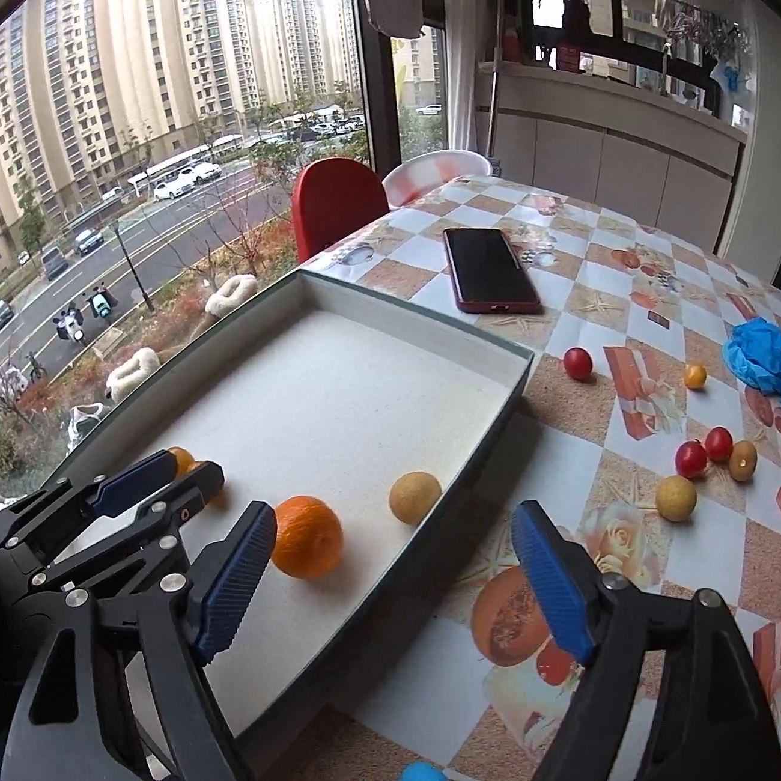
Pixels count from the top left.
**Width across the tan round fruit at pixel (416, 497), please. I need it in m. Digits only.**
0.022

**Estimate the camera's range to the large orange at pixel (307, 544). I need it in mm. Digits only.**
147

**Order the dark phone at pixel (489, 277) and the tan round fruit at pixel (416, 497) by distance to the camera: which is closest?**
tan round fruit

